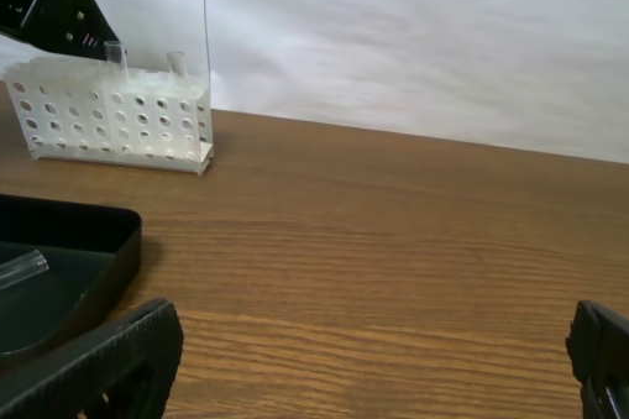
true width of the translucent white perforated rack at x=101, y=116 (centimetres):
9.5
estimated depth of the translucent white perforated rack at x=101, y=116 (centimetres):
41.0
